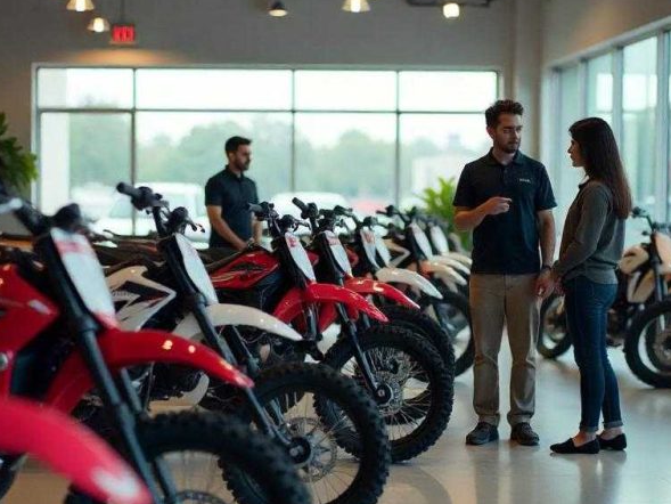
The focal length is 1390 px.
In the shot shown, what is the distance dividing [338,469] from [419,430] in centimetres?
130

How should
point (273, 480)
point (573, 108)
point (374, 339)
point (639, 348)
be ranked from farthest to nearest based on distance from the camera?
point (573, 108), point (639, 348), point (374, 339), point (273, 480)

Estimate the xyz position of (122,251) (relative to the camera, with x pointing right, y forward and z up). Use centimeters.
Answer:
(-107, 699, 0)

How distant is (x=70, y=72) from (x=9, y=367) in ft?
43.7

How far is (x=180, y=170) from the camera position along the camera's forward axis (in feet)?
54.5

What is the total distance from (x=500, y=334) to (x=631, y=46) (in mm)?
8069

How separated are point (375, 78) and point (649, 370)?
879cm

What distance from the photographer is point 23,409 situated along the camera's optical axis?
80.4 inches

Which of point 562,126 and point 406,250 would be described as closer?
point 406,250

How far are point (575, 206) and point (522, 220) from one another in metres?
0.31

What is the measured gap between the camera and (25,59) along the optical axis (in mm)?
16087

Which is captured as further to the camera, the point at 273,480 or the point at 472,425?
the point at 472,425

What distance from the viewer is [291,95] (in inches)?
651

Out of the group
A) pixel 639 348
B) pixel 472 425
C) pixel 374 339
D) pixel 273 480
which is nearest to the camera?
pixel 273 480

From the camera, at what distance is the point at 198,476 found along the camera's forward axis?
3.04 m

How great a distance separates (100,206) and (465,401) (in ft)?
32.1

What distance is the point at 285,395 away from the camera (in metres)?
4.14

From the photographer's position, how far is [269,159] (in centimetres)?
1671

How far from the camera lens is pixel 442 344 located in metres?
6.50

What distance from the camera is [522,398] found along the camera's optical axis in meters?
6.27

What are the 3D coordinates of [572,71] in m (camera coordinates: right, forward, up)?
(2.69, 15.81, 2.05)

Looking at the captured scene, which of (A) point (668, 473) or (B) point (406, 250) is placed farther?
(B) point (406, 250)

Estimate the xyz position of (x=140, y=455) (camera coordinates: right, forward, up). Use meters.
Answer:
(-0.40, 2.88, -0.42)
